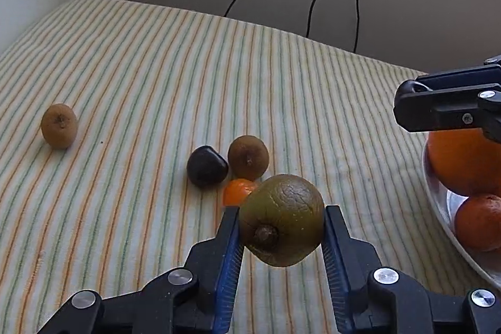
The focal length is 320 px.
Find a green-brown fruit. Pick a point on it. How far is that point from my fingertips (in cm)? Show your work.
Where the fingertips would meet: at (282, 214), depth ≈ 13.1 cm
Green-brown fruit: at (281, 217), depth ≈ 10.4 cm
Forward = object depth - fingertip depth = 10.4 - 13.1 = -2.7 cm
Right of the fingertips ≈ 0.0 cm
Down from the fingertips ≈ -0.6 cm
Total distance = sqrt(forward^2 + right^2 + down^2) = sqrt((-2.7)^2 + 0.0^2 + (-0.6)^2) = 2.8 cm
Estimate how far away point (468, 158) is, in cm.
17.8
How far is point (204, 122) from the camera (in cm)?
22.0
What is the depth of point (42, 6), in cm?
24.8
